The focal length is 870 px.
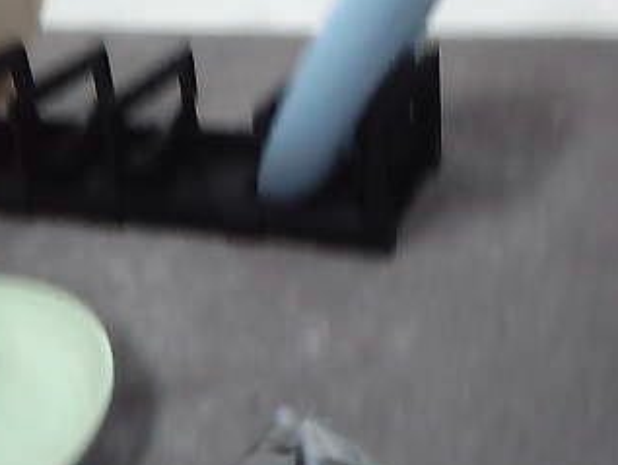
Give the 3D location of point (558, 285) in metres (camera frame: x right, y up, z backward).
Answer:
(0.119, -0.025, -0.417)

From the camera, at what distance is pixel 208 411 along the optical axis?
1.181ft

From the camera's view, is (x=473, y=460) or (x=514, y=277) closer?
(x=473, y=460)

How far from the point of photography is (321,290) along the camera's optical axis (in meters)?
0.433

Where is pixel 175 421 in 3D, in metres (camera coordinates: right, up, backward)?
(-0.055, -0.077, -0.356)

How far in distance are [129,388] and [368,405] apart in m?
0.106

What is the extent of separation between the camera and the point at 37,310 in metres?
0.404

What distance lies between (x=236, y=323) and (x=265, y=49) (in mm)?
422

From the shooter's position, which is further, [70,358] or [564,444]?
[70,358]

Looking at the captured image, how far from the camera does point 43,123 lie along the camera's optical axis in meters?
0.573

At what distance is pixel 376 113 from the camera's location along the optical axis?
422mm

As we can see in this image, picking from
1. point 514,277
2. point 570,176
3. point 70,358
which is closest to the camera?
point 70,358

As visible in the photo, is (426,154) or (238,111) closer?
(426,154)

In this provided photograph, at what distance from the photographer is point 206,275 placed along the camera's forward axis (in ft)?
1.500

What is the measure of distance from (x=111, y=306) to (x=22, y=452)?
4.34 inches

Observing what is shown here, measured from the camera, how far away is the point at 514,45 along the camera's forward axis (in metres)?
0.735

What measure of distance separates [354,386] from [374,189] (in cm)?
11.6

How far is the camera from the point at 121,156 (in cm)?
50.8

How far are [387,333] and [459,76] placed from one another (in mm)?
338

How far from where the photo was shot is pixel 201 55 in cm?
79.1

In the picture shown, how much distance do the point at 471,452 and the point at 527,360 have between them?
61 millimetres

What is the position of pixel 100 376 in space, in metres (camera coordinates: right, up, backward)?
(-0.084, -0.058, -0.351)

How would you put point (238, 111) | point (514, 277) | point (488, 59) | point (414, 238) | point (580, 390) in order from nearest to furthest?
point (580, 390) → point (514, 277) → point (414, 238) → point (238, 111) → point (488, 59)
